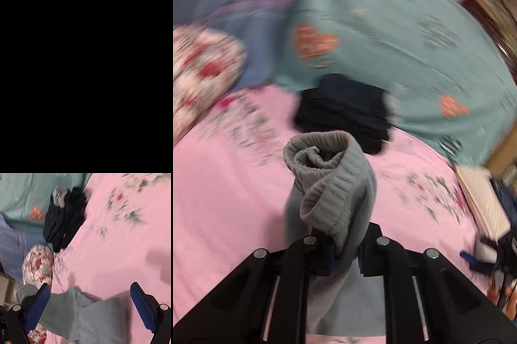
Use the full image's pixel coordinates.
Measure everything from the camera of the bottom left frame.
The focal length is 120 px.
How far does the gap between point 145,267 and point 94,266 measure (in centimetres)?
16.7

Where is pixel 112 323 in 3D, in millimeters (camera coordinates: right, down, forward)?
(46, 113, 174)

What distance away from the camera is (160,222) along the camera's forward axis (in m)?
0.152

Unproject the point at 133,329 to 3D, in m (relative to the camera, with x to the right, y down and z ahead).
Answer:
(0.072, 0.112, 0.144)

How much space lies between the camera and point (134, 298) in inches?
3.94

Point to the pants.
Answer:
(93,326)

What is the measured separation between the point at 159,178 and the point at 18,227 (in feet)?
2.811

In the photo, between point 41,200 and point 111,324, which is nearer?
point 111,324

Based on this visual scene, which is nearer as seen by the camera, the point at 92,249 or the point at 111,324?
the point at 111,324

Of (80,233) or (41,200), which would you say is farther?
(41,200)

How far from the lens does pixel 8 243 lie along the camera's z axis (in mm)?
934

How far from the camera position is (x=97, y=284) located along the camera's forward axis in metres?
0.276

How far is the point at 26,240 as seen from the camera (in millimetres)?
879

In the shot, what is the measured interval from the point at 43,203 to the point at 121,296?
63.0cm

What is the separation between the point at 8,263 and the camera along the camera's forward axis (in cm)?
132.9

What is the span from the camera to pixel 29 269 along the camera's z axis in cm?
84.6

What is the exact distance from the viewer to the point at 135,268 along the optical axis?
0.605ft

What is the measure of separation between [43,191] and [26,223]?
0.339 metres
